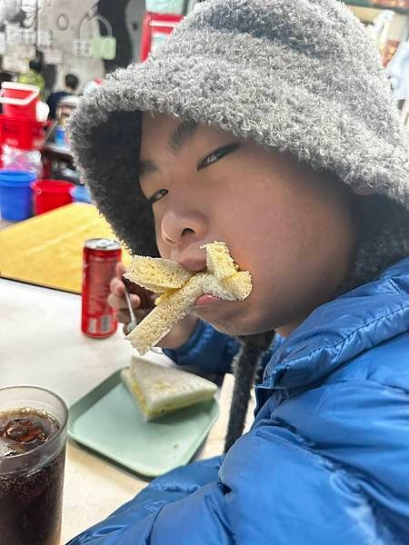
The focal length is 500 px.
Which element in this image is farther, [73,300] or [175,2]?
[175,2]

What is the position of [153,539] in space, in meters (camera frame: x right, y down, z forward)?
(-0.04, 0.22, 0.41)

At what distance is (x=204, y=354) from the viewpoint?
938 mm

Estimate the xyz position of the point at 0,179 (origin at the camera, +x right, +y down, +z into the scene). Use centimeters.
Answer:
(-78, -36, 191)

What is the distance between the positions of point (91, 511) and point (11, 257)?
3.00 feet

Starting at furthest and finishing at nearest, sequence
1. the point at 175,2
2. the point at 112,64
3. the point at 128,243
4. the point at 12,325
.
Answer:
the point at 112,64 → the point at 175,2 → the point at 12,325 → the point at 128,243

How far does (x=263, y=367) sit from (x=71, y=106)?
6.63 ft

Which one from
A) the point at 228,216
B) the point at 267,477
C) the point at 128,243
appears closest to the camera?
the point at 267,477

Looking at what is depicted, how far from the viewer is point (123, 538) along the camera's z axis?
452mm

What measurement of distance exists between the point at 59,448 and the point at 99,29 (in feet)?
8.43

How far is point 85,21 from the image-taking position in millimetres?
2621

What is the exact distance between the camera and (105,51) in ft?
8.61

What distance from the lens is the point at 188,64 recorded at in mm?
522

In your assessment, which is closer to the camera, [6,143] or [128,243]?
[128,243]

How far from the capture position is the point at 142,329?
60cm

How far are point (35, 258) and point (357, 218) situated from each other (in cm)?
102

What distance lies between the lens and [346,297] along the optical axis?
0.51 metres

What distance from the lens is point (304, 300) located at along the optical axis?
0.60m

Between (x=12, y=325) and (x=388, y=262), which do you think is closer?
(x=388, y=262)

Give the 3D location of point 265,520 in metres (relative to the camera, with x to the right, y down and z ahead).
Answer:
(0.04, 0.18, 0.35)

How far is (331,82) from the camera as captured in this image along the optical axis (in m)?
0.52

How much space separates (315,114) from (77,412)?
558mm

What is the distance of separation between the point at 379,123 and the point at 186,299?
0.95 ft
